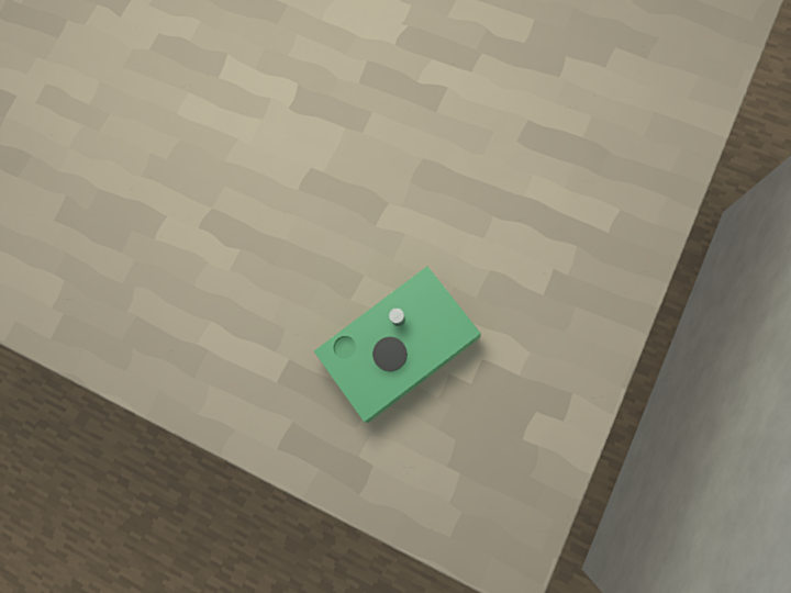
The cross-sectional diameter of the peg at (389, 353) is 4.3 centimetres.
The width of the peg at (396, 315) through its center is 1.8 centimetres.
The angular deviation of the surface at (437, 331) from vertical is 90°.
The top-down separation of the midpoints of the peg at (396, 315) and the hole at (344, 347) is 7.6 centimetres.
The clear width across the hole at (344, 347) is 2.9 centimetres.
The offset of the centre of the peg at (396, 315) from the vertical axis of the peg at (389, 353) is 4.5 centimetres.
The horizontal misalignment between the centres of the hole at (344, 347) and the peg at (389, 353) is 5.8 centimetres.
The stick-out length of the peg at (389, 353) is 0.7 centimetres.
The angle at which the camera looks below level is 77°.
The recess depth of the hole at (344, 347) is 0.8 centimetres.
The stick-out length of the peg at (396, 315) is 2.7 centimetres.
